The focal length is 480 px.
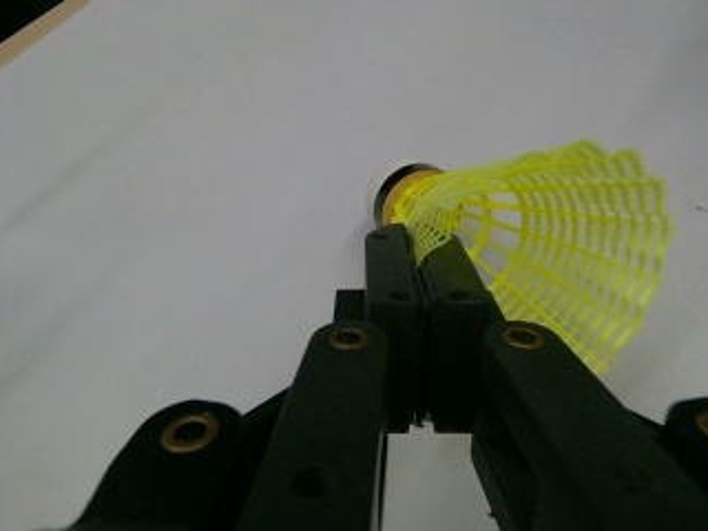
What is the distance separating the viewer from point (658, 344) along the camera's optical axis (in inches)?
5.09

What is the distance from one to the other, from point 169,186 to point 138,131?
0.162ft

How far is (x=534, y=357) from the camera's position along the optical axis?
0.069 meters

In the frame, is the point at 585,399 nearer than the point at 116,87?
Yes

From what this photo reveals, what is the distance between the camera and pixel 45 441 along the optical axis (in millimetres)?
153

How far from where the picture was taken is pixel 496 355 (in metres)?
0.069

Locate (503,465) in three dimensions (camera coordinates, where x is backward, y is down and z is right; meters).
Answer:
(-0.069, 0.029, 0.022)

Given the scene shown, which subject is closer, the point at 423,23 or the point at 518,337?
the point at 518,337

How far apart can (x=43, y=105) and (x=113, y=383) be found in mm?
192

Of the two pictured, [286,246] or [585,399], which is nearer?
[585,399]

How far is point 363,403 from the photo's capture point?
6.2cm

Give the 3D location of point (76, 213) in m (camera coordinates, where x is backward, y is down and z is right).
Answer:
(-0.213, -0.023, -0.120)

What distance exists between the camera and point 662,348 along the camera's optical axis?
128mm

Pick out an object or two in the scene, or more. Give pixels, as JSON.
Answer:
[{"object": "skirt", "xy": [558, 251]}]

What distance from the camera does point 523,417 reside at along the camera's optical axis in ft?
0.196

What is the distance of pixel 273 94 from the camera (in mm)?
233

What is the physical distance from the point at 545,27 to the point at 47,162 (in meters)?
0.247
